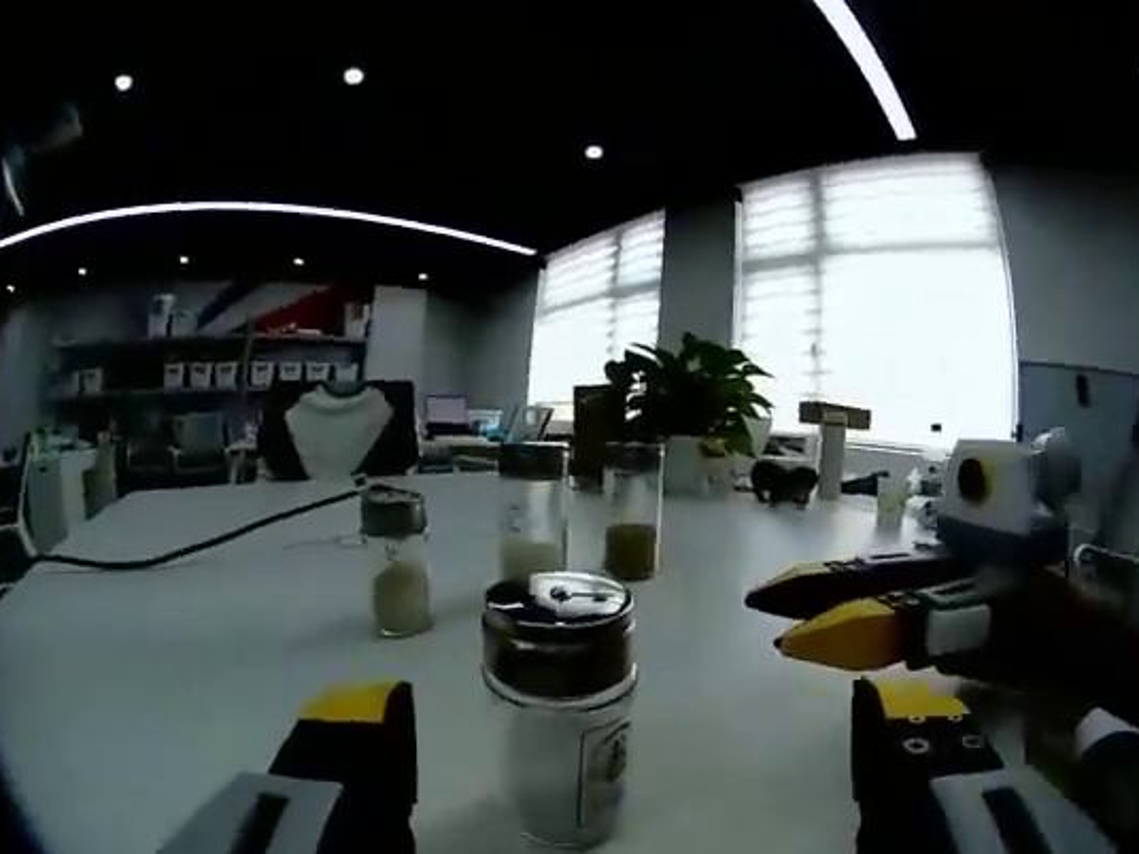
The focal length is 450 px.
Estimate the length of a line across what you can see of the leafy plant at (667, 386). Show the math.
True span ≈ 37.4 cm
Endpoints: (609, 379), (765, 400)
Span in the image = √((765 - 609)² + (400 - 379)²) = 157 px
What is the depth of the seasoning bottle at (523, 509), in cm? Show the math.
True span ≈ 4.8 cm
Endpoints: (500, 509), (566, 509)
Span in the image = 566 - 500 = 66 px
Distance = focal length × true span / span in the image = 450 × 4.8 / 66 = 32.7 cm
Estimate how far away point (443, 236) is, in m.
3.900
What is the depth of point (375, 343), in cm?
415.3
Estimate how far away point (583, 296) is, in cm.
374.0
